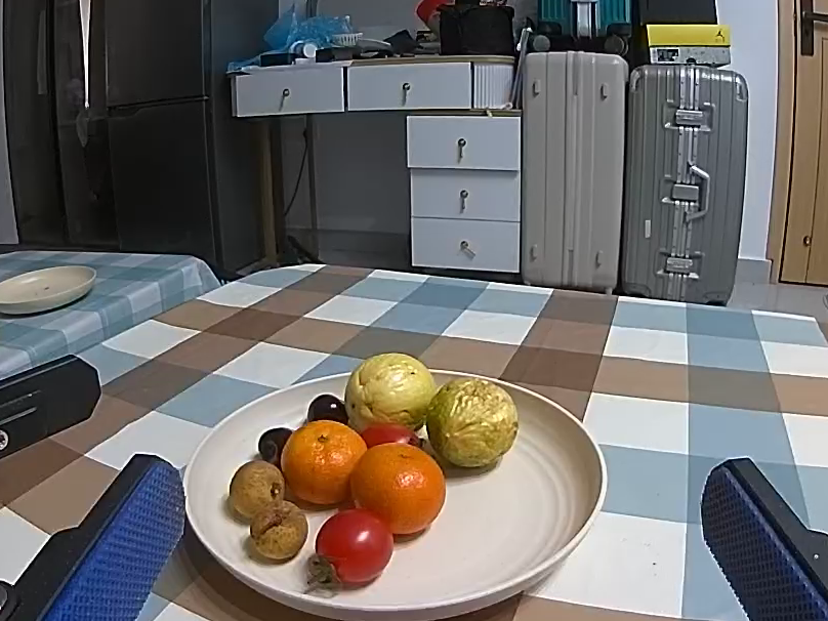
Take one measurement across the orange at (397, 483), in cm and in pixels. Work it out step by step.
Physical size ≈ 4.1 cm
Endpoints: (362, 456), (437, 514)
Apparent size = sqrt((437 - 362)^2 + (514 - 456)^2) = 95 px
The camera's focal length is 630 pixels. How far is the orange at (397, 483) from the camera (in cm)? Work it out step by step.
Distance = focal length * physical size / apparent size = 630 * 4.1 / 95 = 27.2 cm
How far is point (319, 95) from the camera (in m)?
1.933
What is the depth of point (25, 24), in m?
2.269
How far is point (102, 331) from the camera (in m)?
0.827
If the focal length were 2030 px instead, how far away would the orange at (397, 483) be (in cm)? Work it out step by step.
Distance = focal length * physical size / apparent size = 2030 * 4.1 / 95 = 87.6 cm
